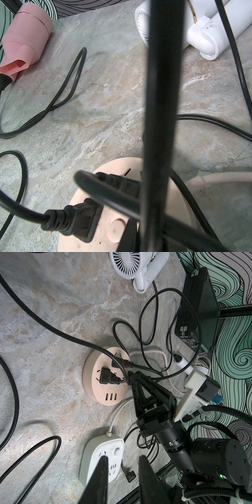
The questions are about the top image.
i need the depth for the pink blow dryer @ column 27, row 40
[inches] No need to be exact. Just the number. 13
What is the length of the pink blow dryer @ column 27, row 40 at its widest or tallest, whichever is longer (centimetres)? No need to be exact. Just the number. 16
